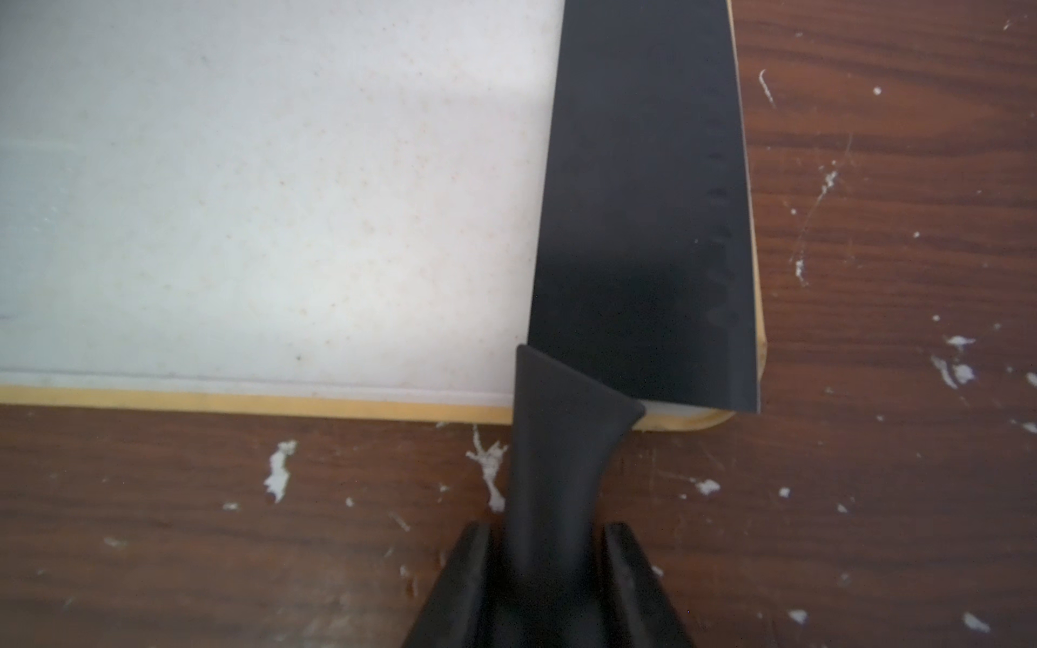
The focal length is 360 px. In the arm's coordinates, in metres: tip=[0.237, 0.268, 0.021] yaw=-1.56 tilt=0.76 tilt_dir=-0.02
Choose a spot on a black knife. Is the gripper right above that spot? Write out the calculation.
Black knife: pixel (640, 197)
Going straight down, the gripper lands at: (532, 531)
Error right in the picture ≈ 0.033 m
Error up in the picture ≈ 0.090 m
Picture right, in the arm's axes = (cos(yaw), sin(yaw)) = (cos(-1.56), sin(-1.56)) = (0.011, -1.000)
Picture up, in the arm's axes = (-sin(yaw), cos(yaw)) = (1.000, 0.011)
Move = error right × picture right + error up × picture up = 0.033 × (0.011, -1.000) + 0.090 × (1.000, 0.011) = (0.090, -0.032) m
Target = tip + move = (0.237, 0.268) + (0.090, -0.032) = (0.327, 0.236) m
Distance to move = √(0.090² + (-0.032)²) = 0.096 m
Lined up (within 0.02 m)? 0.096 ≥ 0.02, so no
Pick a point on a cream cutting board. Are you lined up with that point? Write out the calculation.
Cream cutting board: pixel (280, 197)
Going straight down, the gripper lands at: (532, 531)
Error right in the picture ≈ -0.082 m
Error up in the picture ≈ 0.090 m
Picture right, in the arm's axes = (cos(yaw), sin(yaw)) = (cos(-1.56), sin(-1.56)) = (0.011, -1.000)
Picture up, in the arm's axes = (-sin(yaw), cos(yaw)) = (1.000, 0.011)
Move = error right × picture right + error up × picture up = -0.082 × (0.011, -1.000) + 0.090 × (1.000, 0.011) = (0.089, 0.083) m
Target = tip + move = (0.237, 0.268) + (0.089, 0.083) = (0.326, 0.351) m
Distance to move = √(0.089² + 0.083²) = 0.122 m
Lined up (within 0.02 m)? 0.122 ≥ 0.02, so no
